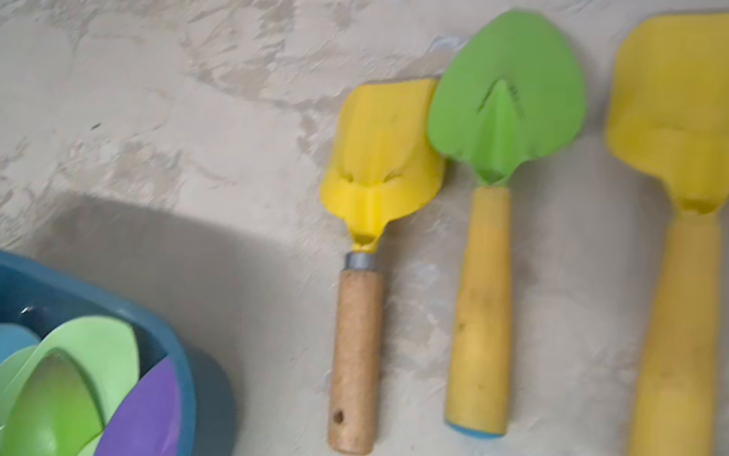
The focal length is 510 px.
closer one? the large yellow shovel at 702,106 / pixel 180,145
the large yellow shovel at 702,106

Which is more close to camera, pixel 262,342 or the small yellow shovel at 358,317?
the small yellow shovel at 358,317

At what distance from the camera does the green shovel at 503,98 appear?
10 in

Estimate the camera's range to pixel 22,179.
15 in

How far away from the viewer does pixel 705,179 sit?
9 in

depth from camera for pixel 68,351
11 in

Nearer to camera: pixel 387,115, or pixel 142,9?
pixel 387,115

